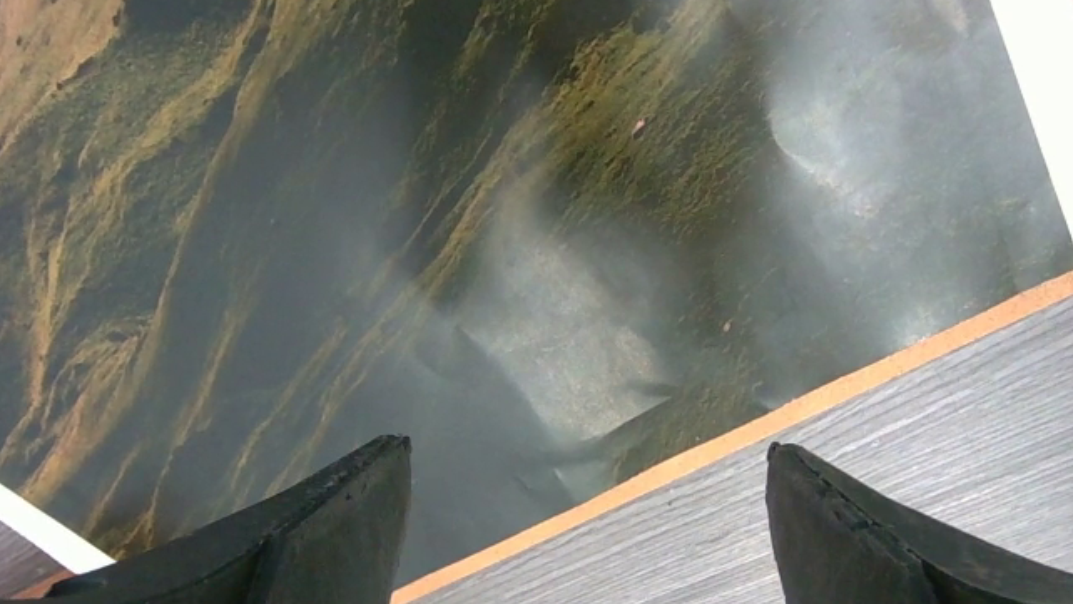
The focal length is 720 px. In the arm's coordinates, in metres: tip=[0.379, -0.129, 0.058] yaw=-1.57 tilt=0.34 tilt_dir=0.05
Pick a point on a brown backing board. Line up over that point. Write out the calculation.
Brown backing board: pixel (828, 397)
Going straight down, the gripper lands at: (591, 357)
Gap right in the image ≈ 0.061 m
Gap up in the image ≈ -0.011 m
Image right, in the arm's axes = (cos(yaw), sin(yaw)) = (cos(-1.57), sin(-1.57)) = (0.001, -1.000)
Image up, in the arm's axes = (-sin(yaw), cos(yaw)) = (1.000, 0.001)
Move = gap right × image right + gap up × image up = 0.061 × (0.001, -1.000) + (-0.011) × (1.000, 0.001) = (-0.011, -0.061) m
Target = tip + move = (0.379, -0.129) + (-0.011, -0.061) = (0.368, -0.190) m
Length of the move = √((-0.011)² + (-0.061)²) = 0.062 m
Lined up already (within 0.02 m)? 0.062 ≥ 0.02, so no
